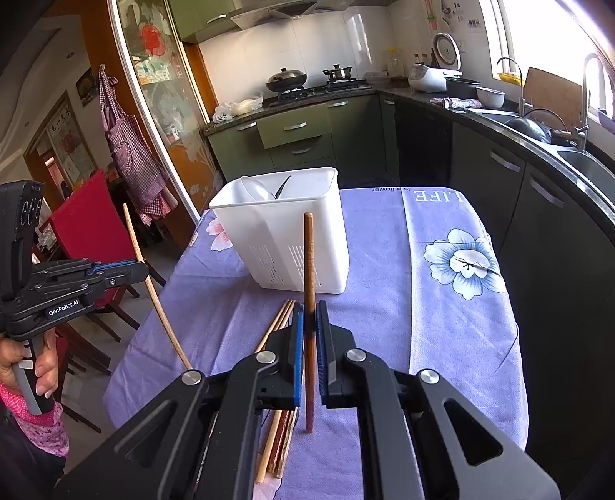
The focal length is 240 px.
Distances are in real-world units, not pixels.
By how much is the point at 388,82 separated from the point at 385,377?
2259 millimetres

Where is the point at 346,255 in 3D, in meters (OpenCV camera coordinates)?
(0.055, 0.003, 0.315)

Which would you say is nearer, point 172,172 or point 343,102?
point 172,172

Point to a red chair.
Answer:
(88, 223)

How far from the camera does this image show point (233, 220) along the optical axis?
25.6cm

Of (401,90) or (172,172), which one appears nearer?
(172,172)

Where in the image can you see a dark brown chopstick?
(309, 269)

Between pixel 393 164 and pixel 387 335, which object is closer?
pixel 387 335

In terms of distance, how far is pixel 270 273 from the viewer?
1.045 feet

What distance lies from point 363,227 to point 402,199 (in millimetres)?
116

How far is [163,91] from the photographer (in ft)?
3.217

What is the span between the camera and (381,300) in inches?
11.58

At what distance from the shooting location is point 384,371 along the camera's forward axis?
68 mm

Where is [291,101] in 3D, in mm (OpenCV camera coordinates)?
(-96, -1068, 1414)

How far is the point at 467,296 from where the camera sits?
0.259m

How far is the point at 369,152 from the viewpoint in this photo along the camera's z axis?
1645 millimetres

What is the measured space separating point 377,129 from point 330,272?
1.613 m

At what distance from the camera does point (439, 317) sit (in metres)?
0.253

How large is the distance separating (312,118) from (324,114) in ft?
0.268
